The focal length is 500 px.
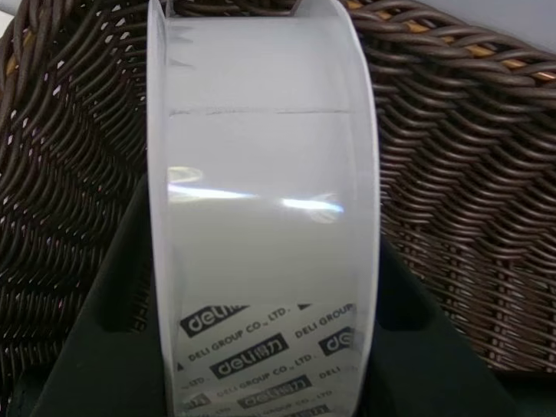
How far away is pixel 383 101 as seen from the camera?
0.18 metres

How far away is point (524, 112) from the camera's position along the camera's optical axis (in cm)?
17.0

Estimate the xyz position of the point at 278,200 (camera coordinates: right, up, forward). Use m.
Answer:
(0.000, 0.001, 0.074)

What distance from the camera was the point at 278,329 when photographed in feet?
0.25

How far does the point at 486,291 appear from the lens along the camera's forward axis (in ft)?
0.80

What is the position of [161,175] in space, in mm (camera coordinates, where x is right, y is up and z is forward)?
(-17, 5, 72)

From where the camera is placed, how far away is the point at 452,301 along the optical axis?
24.1 cm

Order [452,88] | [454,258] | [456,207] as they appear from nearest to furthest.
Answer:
[452,88] < [456,207] < [454,258]

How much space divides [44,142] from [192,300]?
11.6 centimetres

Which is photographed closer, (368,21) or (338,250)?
(338,250)

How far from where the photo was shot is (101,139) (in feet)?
0.64

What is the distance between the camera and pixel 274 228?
0.07 meters

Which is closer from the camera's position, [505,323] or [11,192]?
[11,192]

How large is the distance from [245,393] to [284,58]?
0.186 ft

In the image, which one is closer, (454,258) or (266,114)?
(266,114)

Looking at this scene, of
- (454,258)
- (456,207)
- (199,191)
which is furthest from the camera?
(454,258)

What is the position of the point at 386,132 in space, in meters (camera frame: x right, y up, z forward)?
(0.040, 0.029, 0.198)

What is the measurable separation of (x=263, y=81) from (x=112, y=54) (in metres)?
0.12

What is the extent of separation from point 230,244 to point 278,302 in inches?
0.45

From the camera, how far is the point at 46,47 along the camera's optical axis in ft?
0.48

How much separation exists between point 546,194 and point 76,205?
0.18 metres

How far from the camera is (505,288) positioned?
246mm

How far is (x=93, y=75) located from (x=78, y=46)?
0.01 metres
